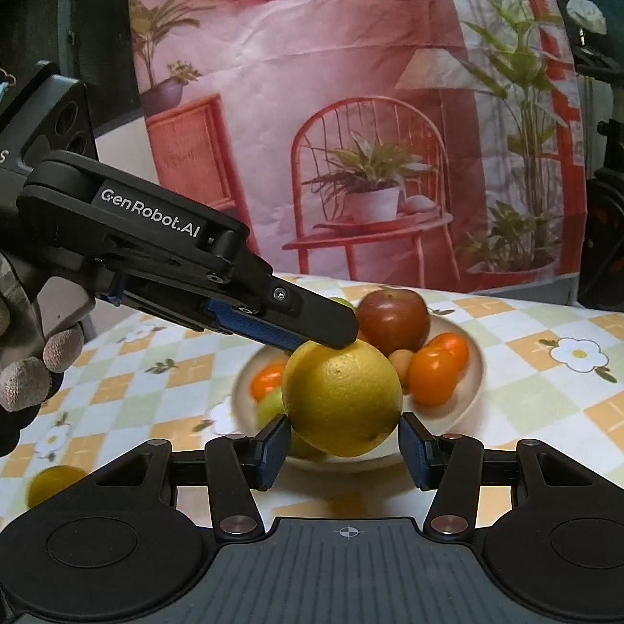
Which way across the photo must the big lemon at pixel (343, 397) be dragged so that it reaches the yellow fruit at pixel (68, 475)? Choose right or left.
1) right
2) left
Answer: 2)
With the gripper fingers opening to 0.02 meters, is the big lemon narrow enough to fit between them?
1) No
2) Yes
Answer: 1)
